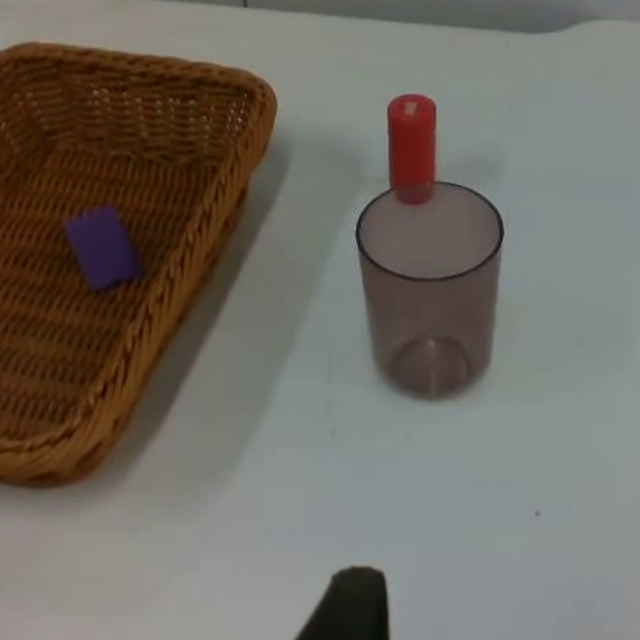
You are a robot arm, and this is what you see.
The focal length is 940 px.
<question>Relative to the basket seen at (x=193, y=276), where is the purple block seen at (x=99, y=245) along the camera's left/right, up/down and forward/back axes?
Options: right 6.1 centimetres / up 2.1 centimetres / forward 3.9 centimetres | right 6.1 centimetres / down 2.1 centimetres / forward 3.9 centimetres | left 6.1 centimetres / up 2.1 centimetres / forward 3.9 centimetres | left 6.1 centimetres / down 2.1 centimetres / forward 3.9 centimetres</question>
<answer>left 6.1 centimetres / up 2.1 centimetres / forward 3.9 centimetres</answer>
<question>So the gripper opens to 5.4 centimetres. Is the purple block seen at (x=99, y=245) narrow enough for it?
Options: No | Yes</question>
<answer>Yes</answer>
